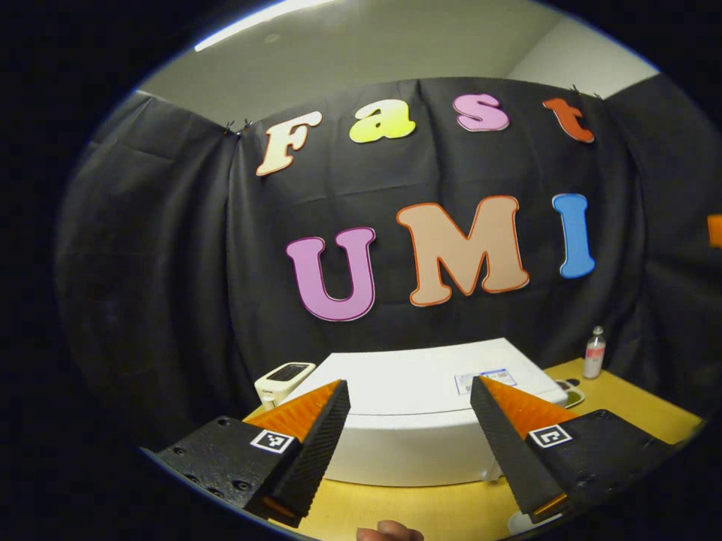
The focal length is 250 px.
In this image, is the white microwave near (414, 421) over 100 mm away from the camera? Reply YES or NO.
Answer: YES.
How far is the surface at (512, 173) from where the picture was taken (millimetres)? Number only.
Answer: 543
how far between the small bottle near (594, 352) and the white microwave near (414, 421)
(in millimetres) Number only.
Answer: 577
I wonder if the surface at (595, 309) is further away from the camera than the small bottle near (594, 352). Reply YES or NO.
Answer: YES.
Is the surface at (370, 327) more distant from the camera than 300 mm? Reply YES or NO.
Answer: YES.
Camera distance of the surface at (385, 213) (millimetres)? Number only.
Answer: 650
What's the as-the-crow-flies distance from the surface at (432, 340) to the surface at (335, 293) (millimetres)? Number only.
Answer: 317
